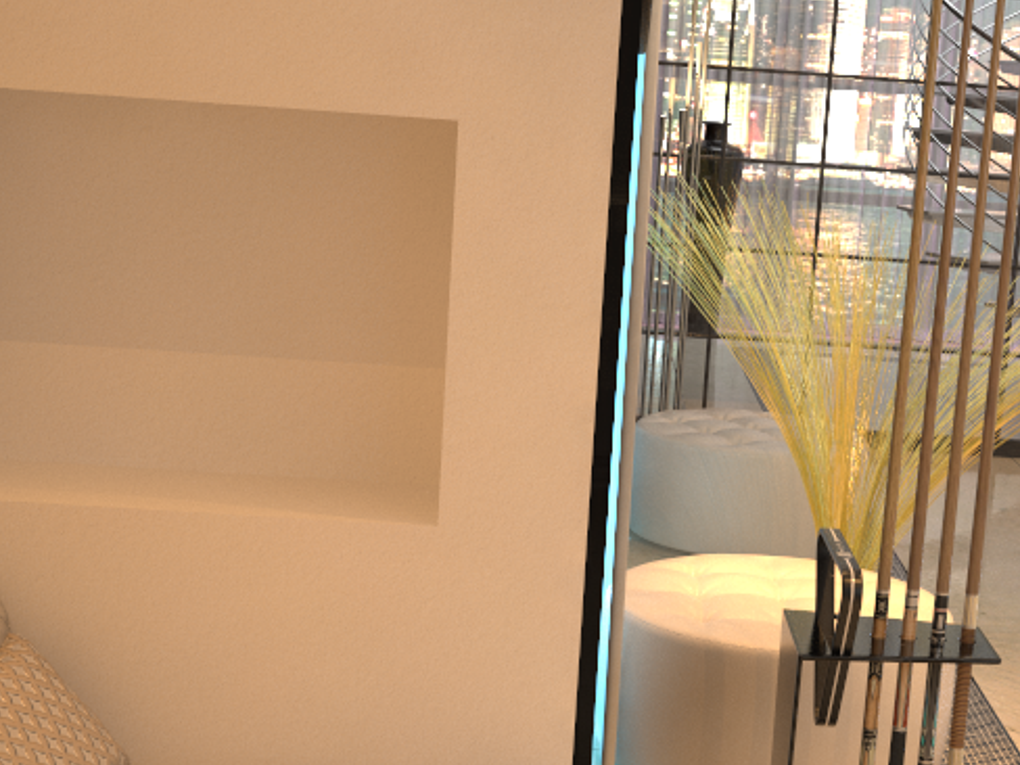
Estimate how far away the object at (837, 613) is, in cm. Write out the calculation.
Edges: (841, 534), (833, 725)
Real span ~ 30.8 cm
Apparent span = sqrt((841 - 833)**2 + (725 - 534)**2) = 191 px
Focal length ~ 1850 px
Distance = focal length * real span / apparent span = 1850 * 30.8 / 191 = 298.3 cm
